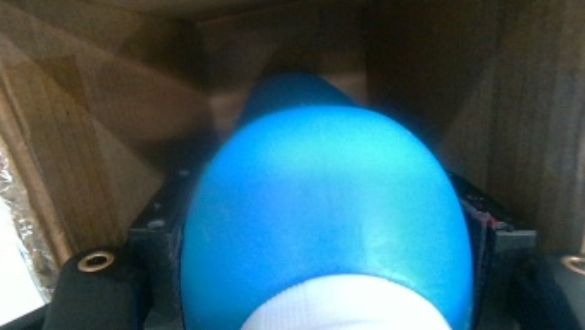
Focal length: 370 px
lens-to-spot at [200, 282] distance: 7 centimetres
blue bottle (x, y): [326, 226]
